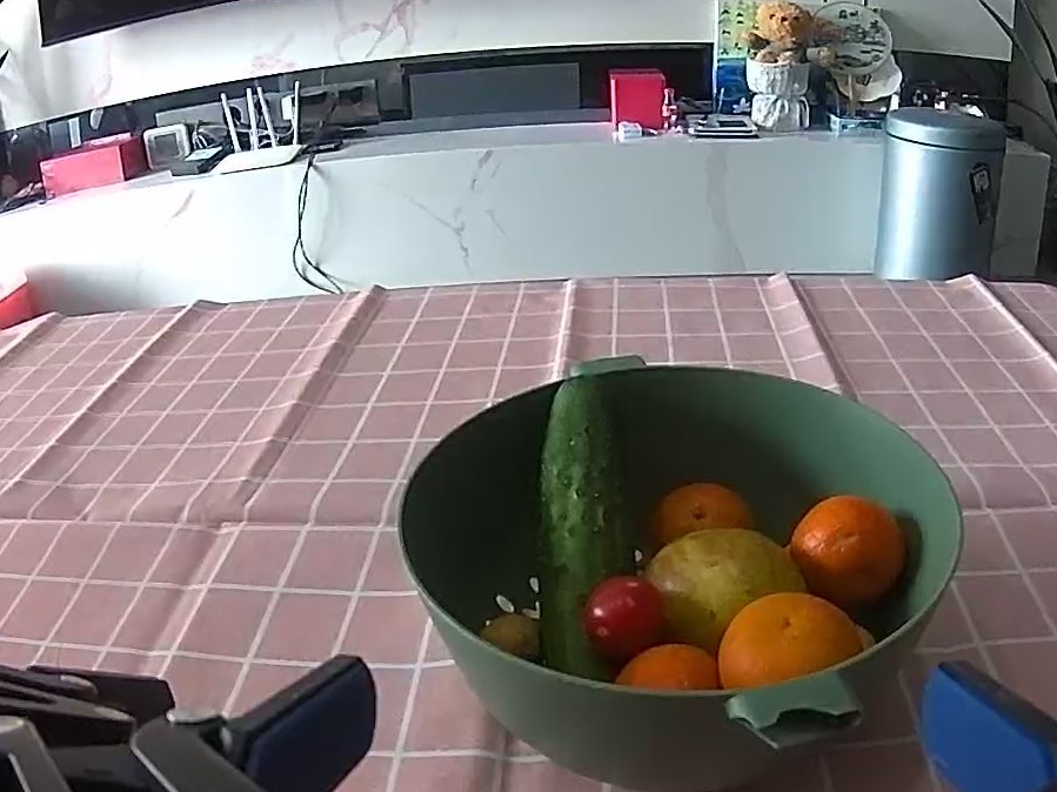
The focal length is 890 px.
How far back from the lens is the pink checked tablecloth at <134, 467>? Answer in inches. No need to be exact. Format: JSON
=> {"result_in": 19}
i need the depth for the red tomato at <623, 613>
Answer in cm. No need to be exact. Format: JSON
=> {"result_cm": 28}
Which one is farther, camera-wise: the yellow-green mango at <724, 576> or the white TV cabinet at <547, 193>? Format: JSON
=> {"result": "white TV cabinet"}
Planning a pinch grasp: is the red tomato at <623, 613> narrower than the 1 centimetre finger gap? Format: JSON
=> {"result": false}
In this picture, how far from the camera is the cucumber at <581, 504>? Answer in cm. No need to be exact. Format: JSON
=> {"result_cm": 32}
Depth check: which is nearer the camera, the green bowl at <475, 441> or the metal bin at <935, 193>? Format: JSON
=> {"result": "green bowl"}
